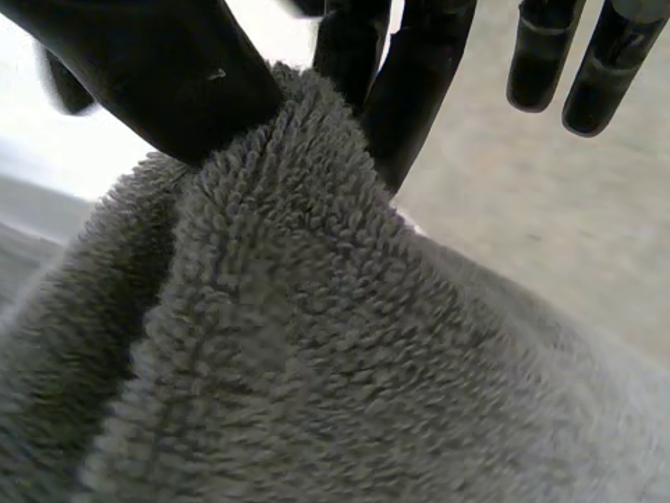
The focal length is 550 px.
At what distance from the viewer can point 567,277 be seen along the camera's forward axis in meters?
0.674

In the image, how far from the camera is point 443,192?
2.785 ft

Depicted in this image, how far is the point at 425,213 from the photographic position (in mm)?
867

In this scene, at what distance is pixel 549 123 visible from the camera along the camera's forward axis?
73.7 centimetres

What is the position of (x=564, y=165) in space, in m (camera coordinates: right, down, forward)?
(0.304, -0.114, 0.707)

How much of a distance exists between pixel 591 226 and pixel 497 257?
0.442 feet

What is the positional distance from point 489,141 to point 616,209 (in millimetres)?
225

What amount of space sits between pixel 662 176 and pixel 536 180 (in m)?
0.161

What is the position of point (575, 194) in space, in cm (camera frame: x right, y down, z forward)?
(31.0, -7.4, 68.7)

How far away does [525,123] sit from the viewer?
2.505 ft

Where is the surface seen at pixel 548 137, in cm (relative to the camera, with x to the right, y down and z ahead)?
(29.2, -15.7, 73.4)

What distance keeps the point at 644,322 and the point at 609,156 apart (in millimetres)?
210

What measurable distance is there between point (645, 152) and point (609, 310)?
7.63 inches

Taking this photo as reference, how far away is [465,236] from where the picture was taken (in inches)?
31.61

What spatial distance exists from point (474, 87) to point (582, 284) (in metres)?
0.364

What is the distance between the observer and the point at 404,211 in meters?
0.900

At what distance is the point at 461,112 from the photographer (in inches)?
33.66

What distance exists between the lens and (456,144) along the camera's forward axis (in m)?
0.849
